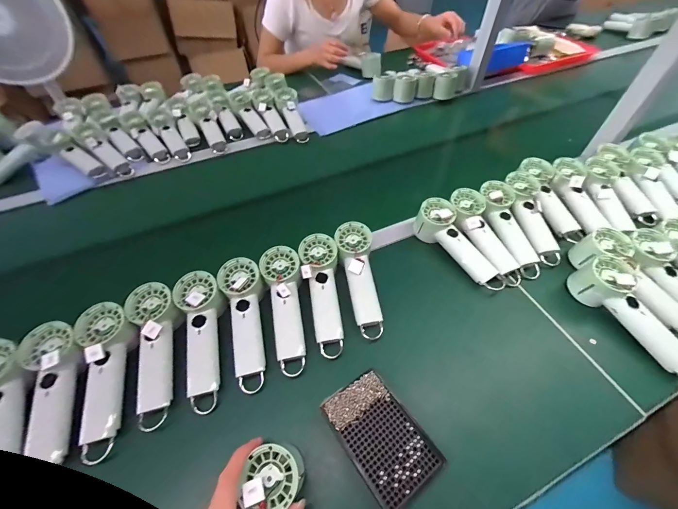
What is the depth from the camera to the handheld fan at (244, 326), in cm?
47.5
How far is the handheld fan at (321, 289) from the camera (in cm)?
48.7
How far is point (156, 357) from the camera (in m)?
0.42
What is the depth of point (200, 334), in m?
0.43
